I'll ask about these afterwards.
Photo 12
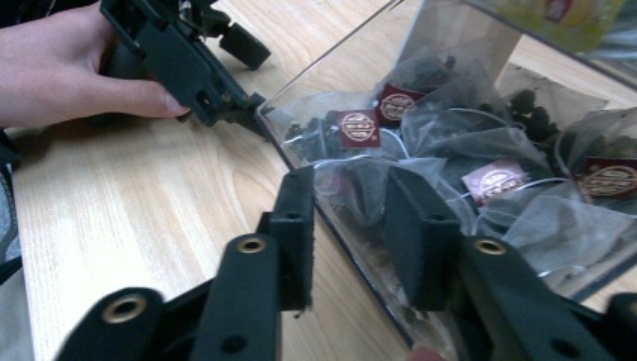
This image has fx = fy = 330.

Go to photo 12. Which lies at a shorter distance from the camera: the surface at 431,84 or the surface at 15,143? surface at 431,84
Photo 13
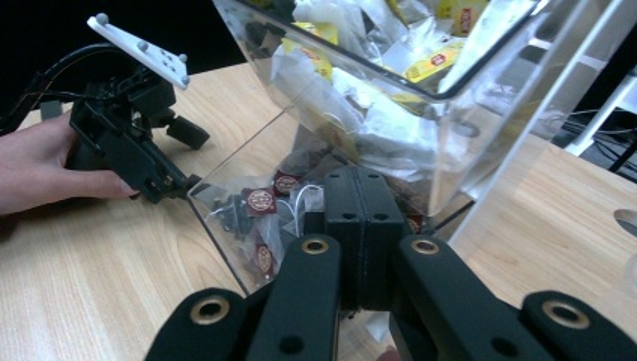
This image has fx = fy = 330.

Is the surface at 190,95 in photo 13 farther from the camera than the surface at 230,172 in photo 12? yes
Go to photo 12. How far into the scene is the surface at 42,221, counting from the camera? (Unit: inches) 7.7
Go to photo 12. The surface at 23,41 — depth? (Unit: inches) 7.0
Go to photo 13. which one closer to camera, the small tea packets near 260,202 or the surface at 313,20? surface at 313,20
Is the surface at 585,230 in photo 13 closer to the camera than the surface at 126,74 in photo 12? no
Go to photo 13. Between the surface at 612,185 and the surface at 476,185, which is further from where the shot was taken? surface at 612,185
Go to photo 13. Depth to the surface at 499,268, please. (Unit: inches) 11.4
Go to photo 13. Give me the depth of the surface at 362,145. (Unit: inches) 5.8
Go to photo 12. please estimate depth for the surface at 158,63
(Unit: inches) 7.3
